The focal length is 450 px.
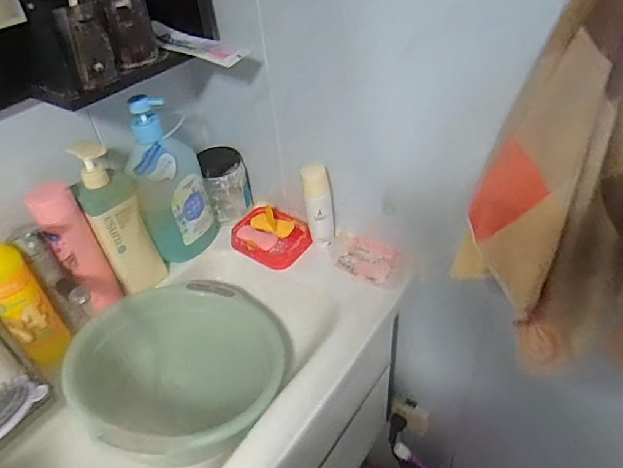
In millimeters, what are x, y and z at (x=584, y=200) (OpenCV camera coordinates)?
(279, -34, 475)

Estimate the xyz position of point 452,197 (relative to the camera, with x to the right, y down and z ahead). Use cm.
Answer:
(21.3, -5.5, 69.3)

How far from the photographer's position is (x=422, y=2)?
58.2 centimetres

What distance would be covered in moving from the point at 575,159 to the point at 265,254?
495 millimetres

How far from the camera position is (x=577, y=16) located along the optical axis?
0.42 meters

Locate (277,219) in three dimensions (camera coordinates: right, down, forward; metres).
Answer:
(-0.064, -0.026, 0.838)

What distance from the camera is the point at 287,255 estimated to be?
0.79 meters

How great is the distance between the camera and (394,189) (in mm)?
747

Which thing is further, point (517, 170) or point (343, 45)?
point (343, 45)

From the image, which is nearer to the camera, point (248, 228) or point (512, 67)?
point (512, 67)

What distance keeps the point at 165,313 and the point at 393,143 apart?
46.2cm

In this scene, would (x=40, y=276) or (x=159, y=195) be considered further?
(x=159, y=195)

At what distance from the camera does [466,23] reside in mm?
552

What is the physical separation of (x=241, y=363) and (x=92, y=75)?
46.9 centimetres

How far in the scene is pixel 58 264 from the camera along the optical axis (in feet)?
2.12

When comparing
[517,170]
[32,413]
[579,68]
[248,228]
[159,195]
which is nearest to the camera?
[579,68]

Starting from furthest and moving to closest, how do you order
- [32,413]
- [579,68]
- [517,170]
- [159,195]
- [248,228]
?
[248,228]
[159,195]
[32,413]
[517,170]
[579,68]

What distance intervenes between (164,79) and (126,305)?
430 millimetres

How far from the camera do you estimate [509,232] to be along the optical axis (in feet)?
1.68

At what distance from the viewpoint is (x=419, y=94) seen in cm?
64.8

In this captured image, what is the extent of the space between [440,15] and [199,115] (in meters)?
0.49

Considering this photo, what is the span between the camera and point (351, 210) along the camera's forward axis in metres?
0.80

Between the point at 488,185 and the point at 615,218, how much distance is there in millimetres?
126
